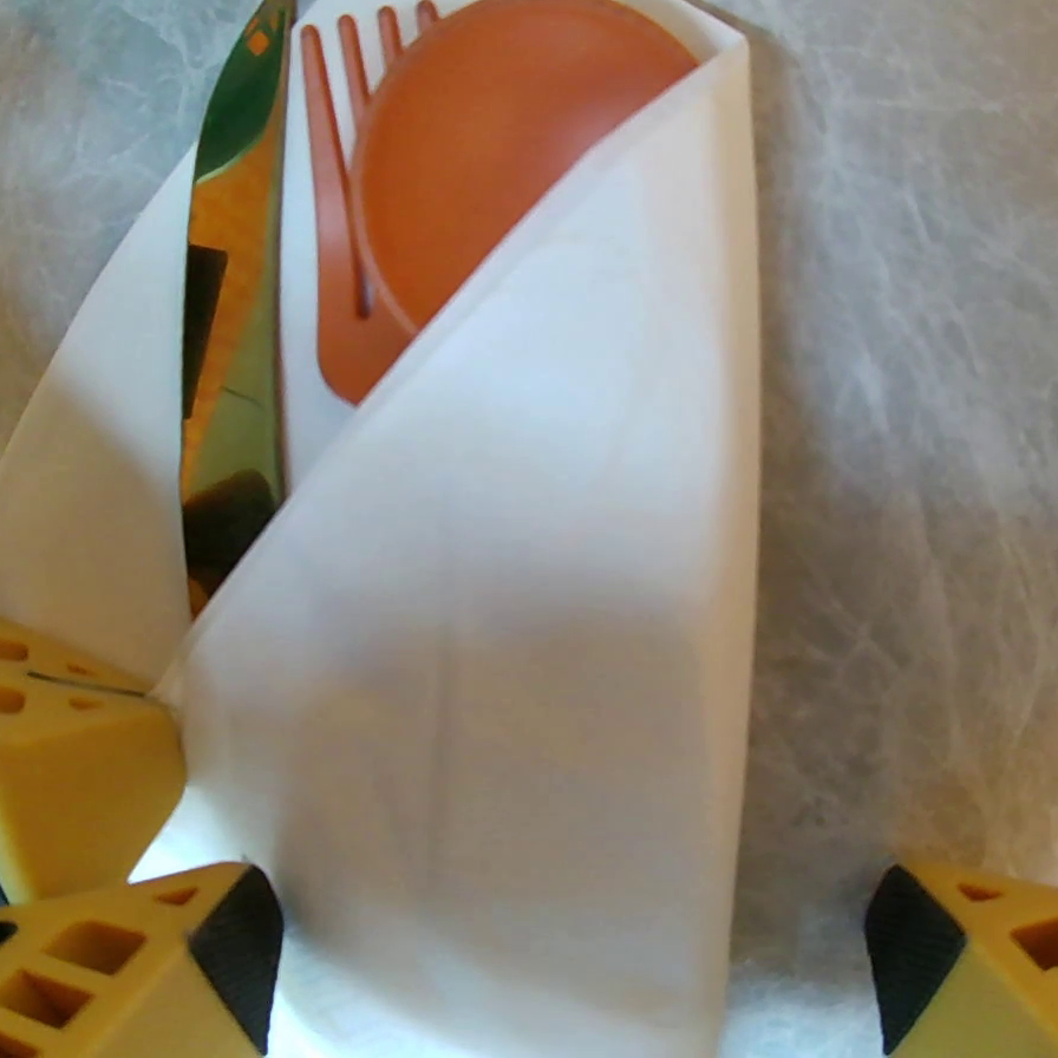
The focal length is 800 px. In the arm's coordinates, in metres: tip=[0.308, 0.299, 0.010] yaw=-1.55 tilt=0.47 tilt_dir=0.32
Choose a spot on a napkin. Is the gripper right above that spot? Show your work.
Napkin: pixel (462, 694)
Where the gripper would land: (577, 891)
Error right in the image: about -0.011 m
Error up in the image: about 0.028 m
Image right, in the arm's axes = (cos(yaw), sin(yaw)) = (cos(-1.55), sin(-1.55)) = (0.021, -1.000)
Image up, in the arm's axes = (-sin(yaw), cos(yaw)) = (1.000, 0.021)
Move = error right * image right + error up * image up = -0.011 * (0.021, -1.000) + 0.028 * (1.000, 0.021) = (0.028, 0.012) m
Target = tip + move = (0.308, 0.299) + (0.028, 0.012) = (0.336, 0.311) m
Length of the move = sqrt(0.028^2 + 0.012^2) = 0.030 m
Lined up (within 0.02 m)? 0.030 >= 0.02, so no
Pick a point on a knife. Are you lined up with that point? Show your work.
Knife: pixel (232, 376)
Where the gripper would land: (577, 891)
Error right in the image: about -0.046 m
Error up in the image: about 0.065 m
Image right, in the arm's axes = (cos(yaw), sin(yaw)) = (cos(-1.55), sin(-1.55)) = (0.021, -1.000)
Image up, in the arm's axes = (-sin(yaw), cos(yaw)) = (1.000, 0.021)
Move = error right * image right + error up * image up = -0.046 * (0.021, -1.000) + 0.065 * (1.000, 0.021) = (0.064, 0.047) m
Target = tip + move = (0.308, 0.299) + (0.064, 0.047) = (0.372, 0.346) m
Length of the move = sqrt(0.064^2 + 0.047^2) = 0.079 m
Lined up (within 0.02 m)? 0.079 >= 0.02, so no
